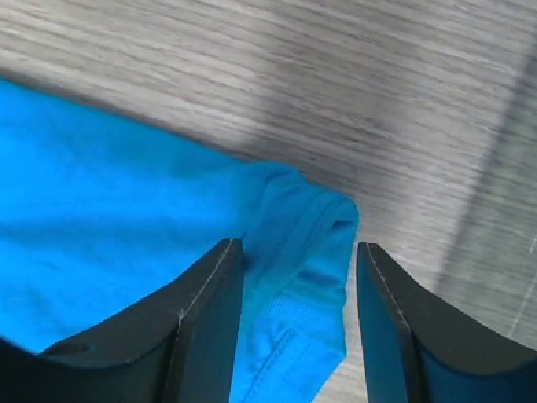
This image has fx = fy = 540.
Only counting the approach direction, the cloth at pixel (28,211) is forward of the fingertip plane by 2.0 centimetres.
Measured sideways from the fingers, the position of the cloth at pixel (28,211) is 8.6 centimetres left.
